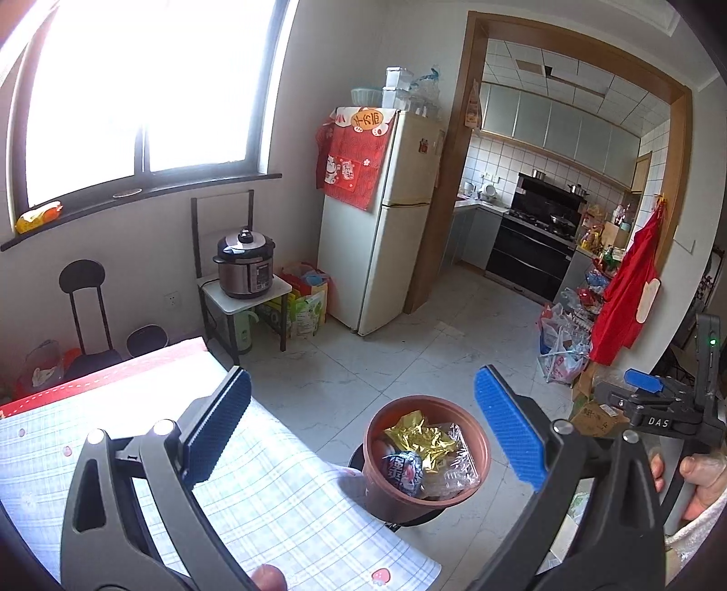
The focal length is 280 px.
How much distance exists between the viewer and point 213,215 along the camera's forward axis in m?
1.260

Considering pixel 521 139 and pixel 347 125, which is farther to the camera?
pixel 521 139

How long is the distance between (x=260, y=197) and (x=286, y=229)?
11.95 inches

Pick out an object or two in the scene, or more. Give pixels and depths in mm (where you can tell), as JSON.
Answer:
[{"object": "brown round bin", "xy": [429, 463], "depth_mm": 449}, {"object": "small stand", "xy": [235, 304], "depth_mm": 1185}, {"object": "black stool", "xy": [82, 276]}, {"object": "crumpled blue snack packet", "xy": [402, 471], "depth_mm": 439}, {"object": "gold foil wrapper", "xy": [420, 439], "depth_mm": 511}, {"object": "fridge", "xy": [386, 218], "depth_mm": 1423}]

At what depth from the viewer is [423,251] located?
1.924 metres

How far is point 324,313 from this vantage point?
184.4cm

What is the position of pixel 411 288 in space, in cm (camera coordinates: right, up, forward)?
(35.0, 2.1, 205.7)

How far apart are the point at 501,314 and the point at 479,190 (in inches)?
66.07

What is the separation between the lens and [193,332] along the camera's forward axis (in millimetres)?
1432

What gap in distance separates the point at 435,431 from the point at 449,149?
64.83 inches

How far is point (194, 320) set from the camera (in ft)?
4.638

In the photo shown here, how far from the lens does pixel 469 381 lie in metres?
1.611

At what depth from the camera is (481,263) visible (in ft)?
10.193

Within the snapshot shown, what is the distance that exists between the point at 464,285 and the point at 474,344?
999 millimetres

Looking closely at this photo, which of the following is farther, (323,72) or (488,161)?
(488,161)

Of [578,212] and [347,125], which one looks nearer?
[347,125]

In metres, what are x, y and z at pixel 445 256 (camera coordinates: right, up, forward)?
(0.861, 0.377, 2.883)

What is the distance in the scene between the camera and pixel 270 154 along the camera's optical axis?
1365 millimetres
